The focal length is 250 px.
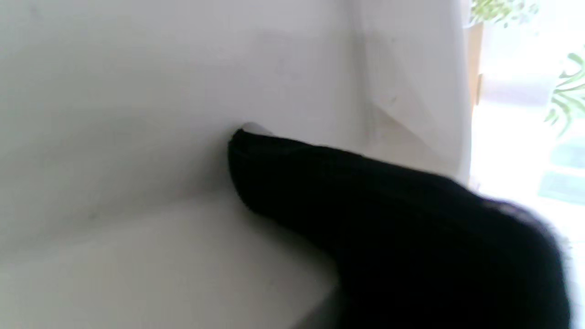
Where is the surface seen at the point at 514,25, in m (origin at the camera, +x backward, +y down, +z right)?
(-0.206, -0.118, 0.192)

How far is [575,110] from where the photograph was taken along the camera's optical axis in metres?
0.21

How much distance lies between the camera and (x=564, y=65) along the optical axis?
19.7 centimetres

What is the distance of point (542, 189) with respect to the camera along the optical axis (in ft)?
0.84

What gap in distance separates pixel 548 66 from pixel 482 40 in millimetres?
55

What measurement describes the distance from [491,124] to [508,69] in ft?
0.19

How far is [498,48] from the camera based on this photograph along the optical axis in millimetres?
221

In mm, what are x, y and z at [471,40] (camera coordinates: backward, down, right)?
(-234, -119, 176)

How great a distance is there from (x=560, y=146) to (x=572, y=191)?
0.167 feet

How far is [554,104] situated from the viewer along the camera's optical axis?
0.702 ft

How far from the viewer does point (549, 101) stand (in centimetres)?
21.6

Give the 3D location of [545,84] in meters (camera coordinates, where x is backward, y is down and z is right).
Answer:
(-0.211, -0.071, 0.224)

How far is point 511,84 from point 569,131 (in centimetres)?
6.3

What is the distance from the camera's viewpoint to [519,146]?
0.25m

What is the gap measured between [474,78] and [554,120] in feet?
0.25

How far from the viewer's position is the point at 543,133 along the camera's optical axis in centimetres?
23.1

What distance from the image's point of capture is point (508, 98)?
0.772 feet
